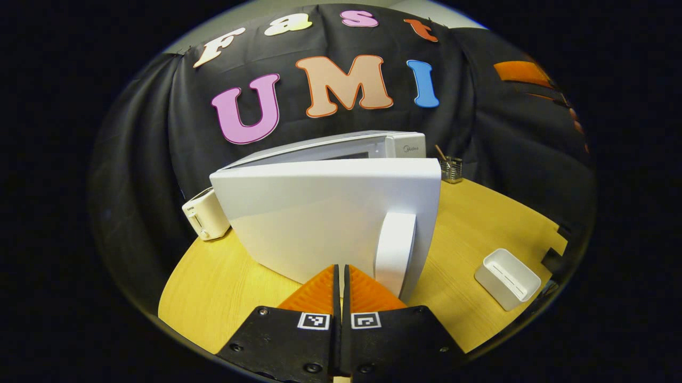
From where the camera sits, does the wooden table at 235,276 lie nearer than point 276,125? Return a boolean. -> true
